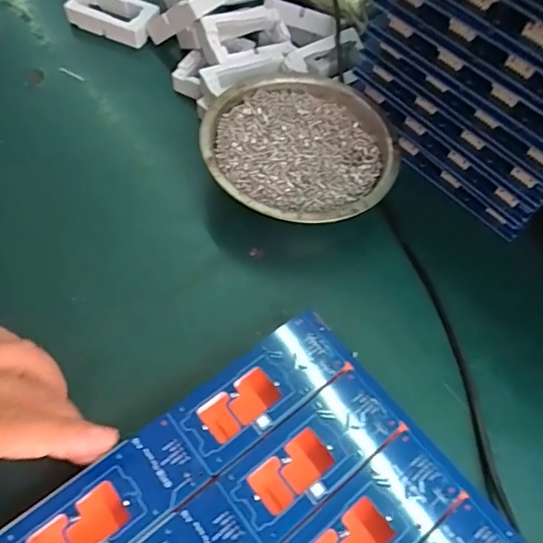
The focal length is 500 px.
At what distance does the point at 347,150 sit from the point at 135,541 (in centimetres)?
25.9

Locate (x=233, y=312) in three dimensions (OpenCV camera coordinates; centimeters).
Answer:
(-2.4, 2.5, 31.3)

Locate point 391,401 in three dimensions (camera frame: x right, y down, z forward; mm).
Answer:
(63, 69, 266)

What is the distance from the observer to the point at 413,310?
32.0 centimetres

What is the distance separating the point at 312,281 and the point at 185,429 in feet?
0.401

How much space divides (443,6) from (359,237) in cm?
14.2

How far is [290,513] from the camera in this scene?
0.768 ft

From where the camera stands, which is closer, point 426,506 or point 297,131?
point 426,506

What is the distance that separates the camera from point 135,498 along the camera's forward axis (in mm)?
231

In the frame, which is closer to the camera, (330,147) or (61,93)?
(330,147)

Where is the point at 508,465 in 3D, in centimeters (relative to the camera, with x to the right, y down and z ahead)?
(12.8, 10.5, 27.2)

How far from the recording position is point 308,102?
0.355 meters

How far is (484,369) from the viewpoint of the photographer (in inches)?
12.02

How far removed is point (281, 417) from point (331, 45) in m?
0.291

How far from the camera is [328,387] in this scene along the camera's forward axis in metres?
0.264

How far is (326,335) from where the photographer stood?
28.0 centimetres

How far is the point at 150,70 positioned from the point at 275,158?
0.511 feet

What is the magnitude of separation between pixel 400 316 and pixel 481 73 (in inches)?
5.95

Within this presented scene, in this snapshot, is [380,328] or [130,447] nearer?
[130,447]

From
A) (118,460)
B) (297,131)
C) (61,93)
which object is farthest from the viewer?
(61,93)

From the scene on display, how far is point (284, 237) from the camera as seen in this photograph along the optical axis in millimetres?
329

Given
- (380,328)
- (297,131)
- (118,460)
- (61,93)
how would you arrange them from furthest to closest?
(61,93) > (297,131) > (380,328) > (118,460)

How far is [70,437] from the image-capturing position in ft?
0.664
